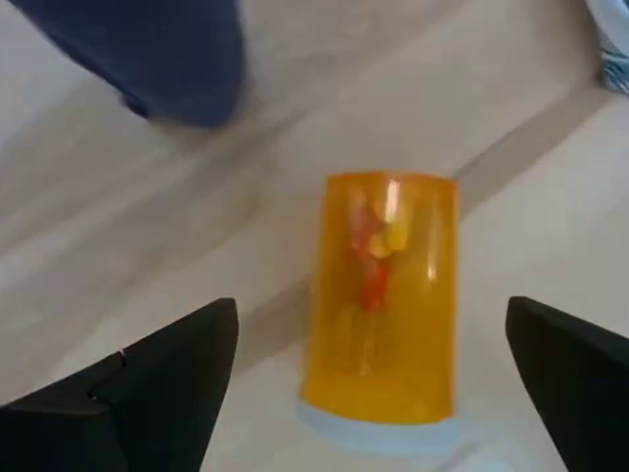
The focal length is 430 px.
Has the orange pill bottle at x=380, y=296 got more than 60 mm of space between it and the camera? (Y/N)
Y
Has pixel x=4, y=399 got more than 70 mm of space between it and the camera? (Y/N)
Y
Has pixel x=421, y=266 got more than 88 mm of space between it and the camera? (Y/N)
Y
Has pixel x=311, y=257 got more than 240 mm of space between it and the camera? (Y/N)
N
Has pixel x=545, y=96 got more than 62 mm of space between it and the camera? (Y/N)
Y
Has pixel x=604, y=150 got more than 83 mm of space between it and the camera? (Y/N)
Y
